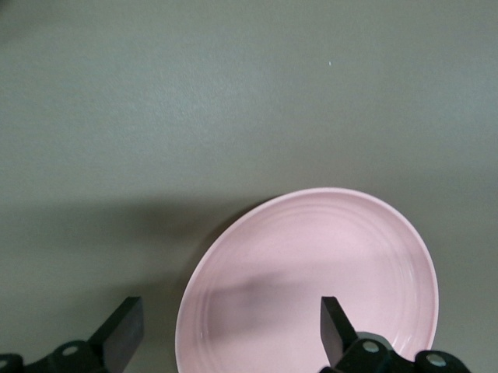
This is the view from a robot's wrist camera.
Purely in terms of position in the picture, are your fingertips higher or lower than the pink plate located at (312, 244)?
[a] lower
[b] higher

a

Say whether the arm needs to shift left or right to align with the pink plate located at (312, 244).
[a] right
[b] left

a

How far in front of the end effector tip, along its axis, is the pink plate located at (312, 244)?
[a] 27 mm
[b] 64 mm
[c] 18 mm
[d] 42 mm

b

